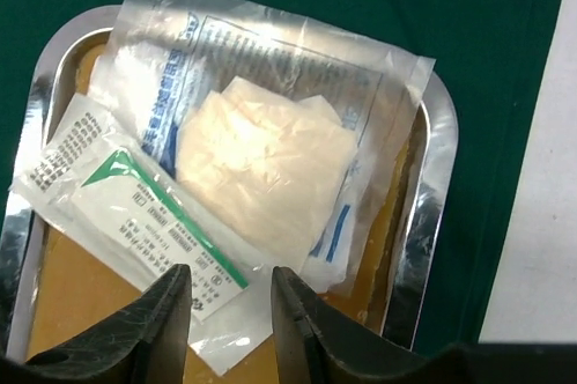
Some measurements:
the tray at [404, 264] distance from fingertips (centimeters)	8.5
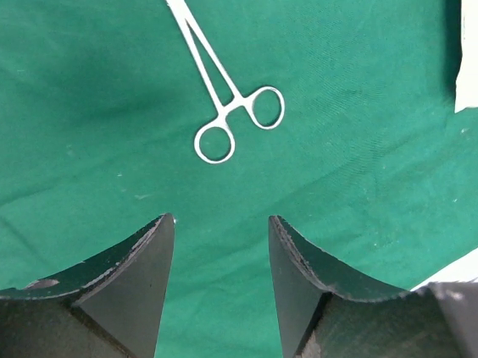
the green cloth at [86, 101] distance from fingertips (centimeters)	11.2
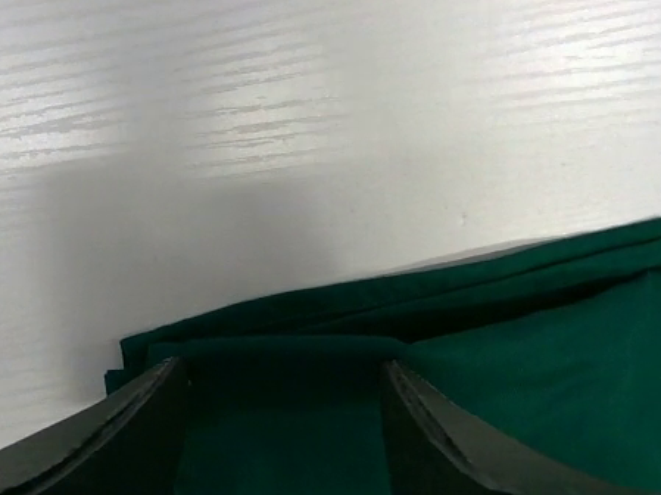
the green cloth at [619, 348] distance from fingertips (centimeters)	10.7
